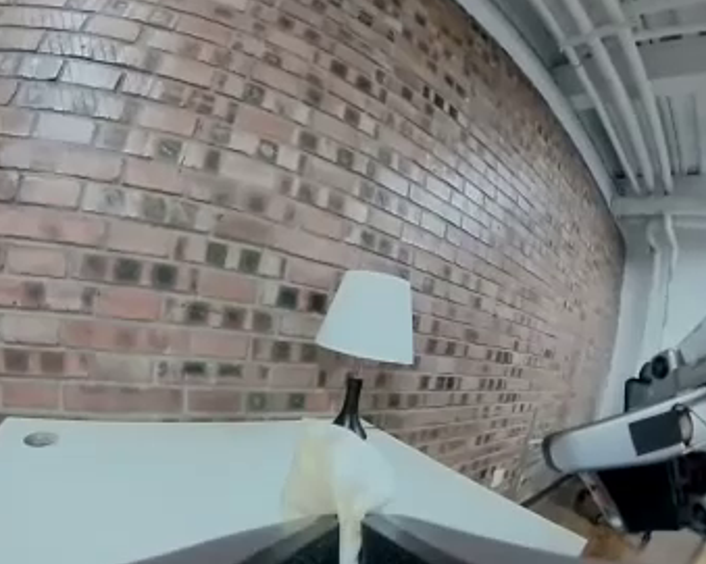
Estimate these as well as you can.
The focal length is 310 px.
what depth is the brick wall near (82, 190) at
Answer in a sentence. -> In camera coordinates, the brick wall near (82, 190) has a depth of 46.3 cm.
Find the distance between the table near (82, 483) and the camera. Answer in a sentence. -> The table near (82, 483) lies at roughly 26.2 cm from the camera.
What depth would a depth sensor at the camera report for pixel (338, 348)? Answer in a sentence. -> Along the camera's viewing axis, pixel (338, 348) is 58.8 cm out.
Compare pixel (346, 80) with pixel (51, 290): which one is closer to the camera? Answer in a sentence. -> From the camera's viewpoint, the closer of pixel (346, 80) and pixel (51, 290) is pixel (51, 290).
